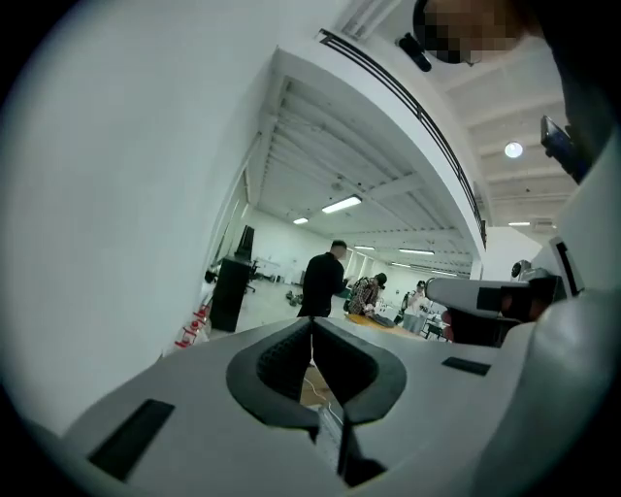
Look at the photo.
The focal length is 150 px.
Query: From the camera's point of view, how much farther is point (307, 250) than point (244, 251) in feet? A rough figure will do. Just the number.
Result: 4
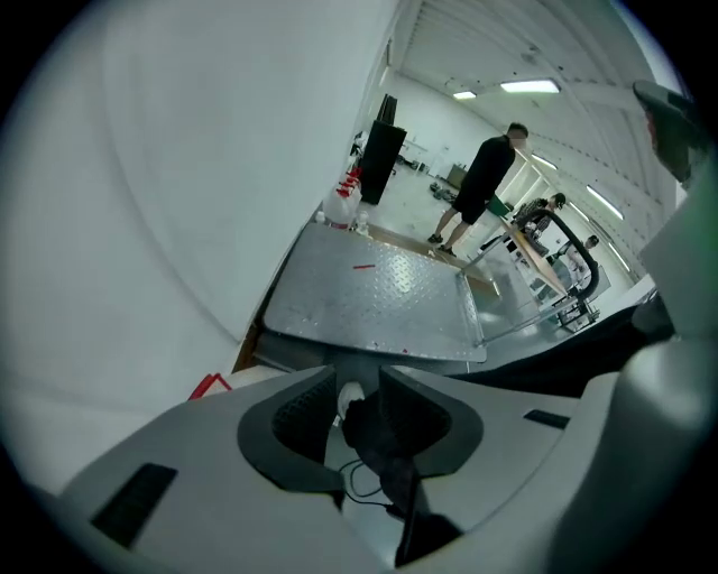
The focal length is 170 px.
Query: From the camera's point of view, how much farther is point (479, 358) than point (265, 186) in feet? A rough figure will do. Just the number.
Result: 1
